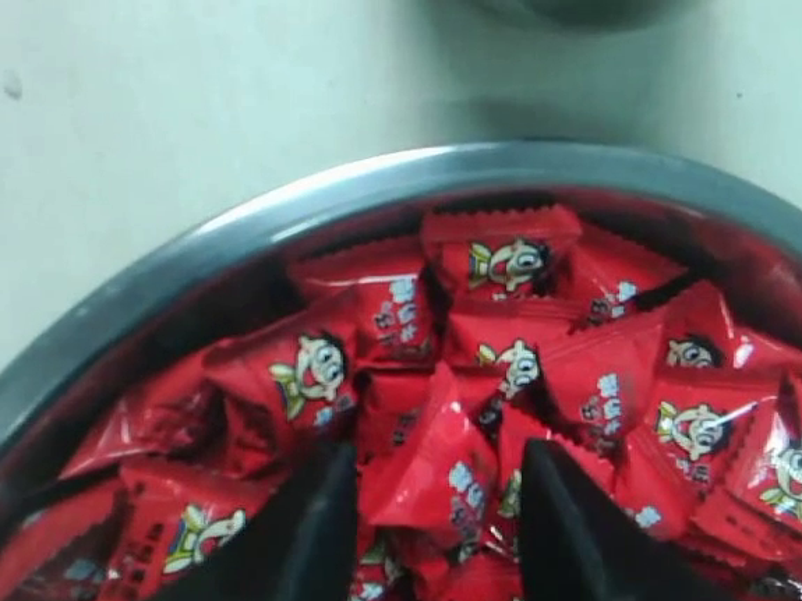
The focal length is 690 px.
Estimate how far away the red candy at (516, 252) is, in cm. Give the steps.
True size ~ 2.6 cm
Edge pixels: (428, 258), (567, 249)
Apparent size = sqrt((567 - 428)**2 + (258 - 249)**2) = 139 px
Distance from the camera = focal length * true size / apparent size = 690 * 2.6 / 139 = 12.9 cm
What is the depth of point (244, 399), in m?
0.111
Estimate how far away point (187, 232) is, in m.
0.103
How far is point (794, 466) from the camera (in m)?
0.147
